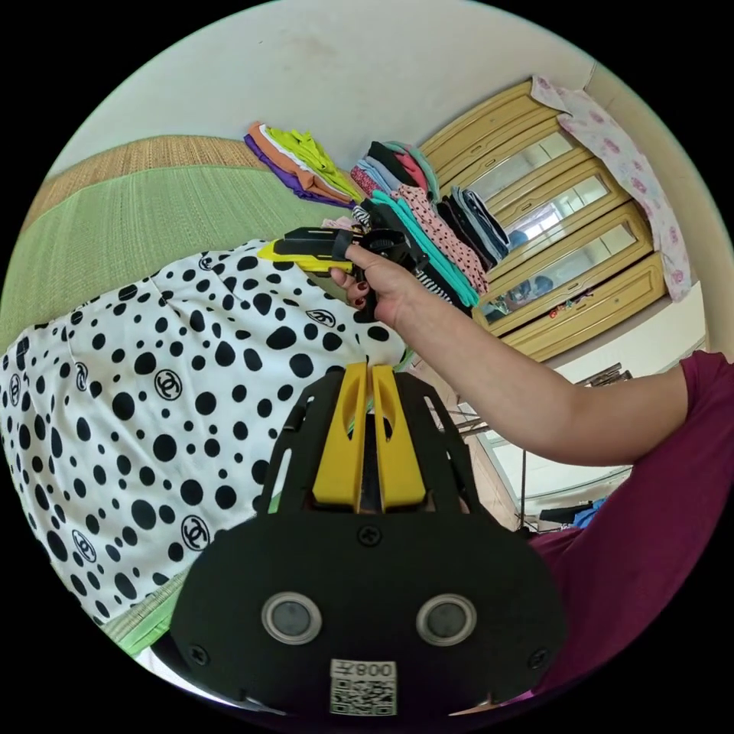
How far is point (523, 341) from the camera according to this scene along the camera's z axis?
1839mm

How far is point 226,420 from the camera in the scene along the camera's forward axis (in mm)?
292

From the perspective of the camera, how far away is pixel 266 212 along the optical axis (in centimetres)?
55.8

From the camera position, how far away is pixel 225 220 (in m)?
0.437

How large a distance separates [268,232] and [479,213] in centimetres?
138.8

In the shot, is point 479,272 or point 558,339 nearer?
point 479,272

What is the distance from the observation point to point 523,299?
5.792ft

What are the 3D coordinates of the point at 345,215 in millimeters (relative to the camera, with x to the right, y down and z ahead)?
(-121, -802, 928)

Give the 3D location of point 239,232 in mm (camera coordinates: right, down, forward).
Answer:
(-362, -390, 459)

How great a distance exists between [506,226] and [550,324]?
39.83 inches

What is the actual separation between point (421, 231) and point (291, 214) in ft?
1.577

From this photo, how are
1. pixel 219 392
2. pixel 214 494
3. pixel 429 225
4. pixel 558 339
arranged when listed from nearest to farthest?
pixel 214 494, pixel 219 392, pixel 429 225, pixel 558 339

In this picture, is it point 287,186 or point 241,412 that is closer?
point 241,412

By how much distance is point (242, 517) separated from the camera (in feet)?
0.802

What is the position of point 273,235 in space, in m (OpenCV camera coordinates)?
(-0.295, -0.417, 0.544)

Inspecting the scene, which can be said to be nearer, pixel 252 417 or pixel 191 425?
pixel 191 425

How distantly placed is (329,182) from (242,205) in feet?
1.508

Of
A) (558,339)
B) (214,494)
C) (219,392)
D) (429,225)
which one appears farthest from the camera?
(558,339)

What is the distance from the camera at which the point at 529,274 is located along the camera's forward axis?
1.581 metres

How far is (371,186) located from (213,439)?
169.4cm

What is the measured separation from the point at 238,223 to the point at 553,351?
2539 mm

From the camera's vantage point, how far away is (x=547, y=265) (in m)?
1.442

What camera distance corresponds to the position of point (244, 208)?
0.496 metres
